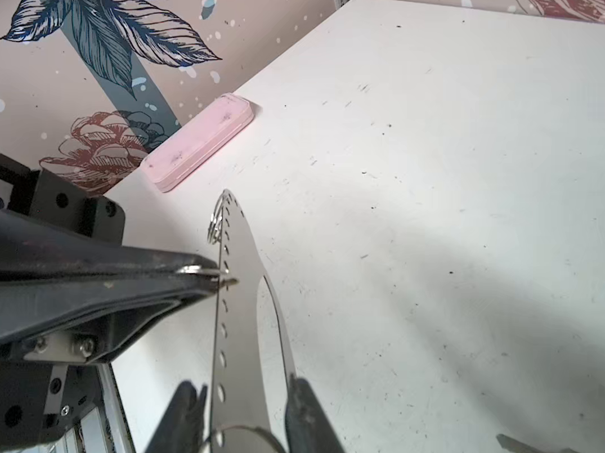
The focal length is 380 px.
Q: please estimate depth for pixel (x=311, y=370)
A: about 366 mm
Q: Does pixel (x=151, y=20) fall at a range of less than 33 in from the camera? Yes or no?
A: yes
